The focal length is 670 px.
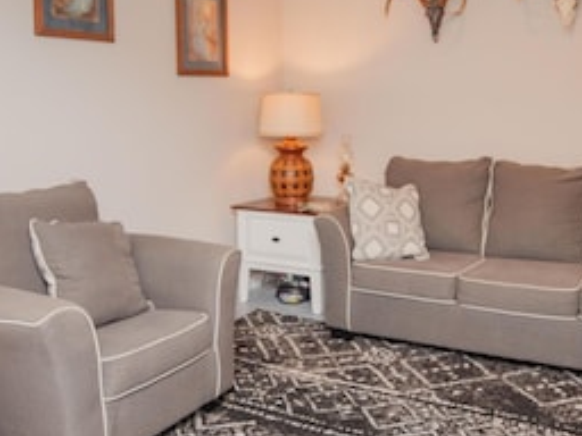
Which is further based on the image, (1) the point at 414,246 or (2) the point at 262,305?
(2) the point at 262,305

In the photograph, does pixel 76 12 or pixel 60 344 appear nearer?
pixel 60 344

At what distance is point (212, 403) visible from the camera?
2.95 m

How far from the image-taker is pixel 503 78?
399 cm

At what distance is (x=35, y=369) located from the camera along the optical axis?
2.23 metres

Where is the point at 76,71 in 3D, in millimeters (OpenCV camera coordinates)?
(-1029, -722, 3321)

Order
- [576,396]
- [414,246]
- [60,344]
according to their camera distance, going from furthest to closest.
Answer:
[414,246]
[576,396]
[60,344]

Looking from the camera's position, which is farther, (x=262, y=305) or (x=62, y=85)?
(x=262, y=305)

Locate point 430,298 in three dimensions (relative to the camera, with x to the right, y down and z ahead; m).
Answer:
(0.72, 0.40, 3.38)

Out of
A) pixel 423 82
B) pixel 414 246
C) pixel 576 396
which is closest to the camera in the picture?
pixel 576 396

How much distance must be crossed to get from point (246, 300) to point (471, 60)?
209 centimetres

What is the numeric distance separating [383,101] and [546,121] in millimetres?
1095

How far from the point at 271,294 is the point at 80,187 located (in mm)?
1707

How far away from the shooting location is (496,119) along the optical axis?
13.3ft

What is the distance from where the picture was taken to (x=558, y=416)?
2.73 m

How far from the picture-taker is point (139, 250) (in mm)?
3058

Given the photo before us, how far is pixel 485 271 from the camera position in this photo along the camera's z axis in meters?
3.36

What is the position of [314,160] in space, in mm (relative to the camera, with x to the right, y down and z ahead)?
(185, -426, 4788)

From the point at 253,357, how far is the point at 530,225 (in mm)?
1640

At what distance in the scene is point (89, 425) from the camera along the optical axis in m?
2.32

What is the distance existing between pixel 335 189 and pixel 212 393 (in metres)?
2.19

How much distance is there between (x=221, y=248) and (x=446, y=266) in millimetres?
1248

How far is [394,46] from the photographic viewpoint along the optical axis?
14.2 ft
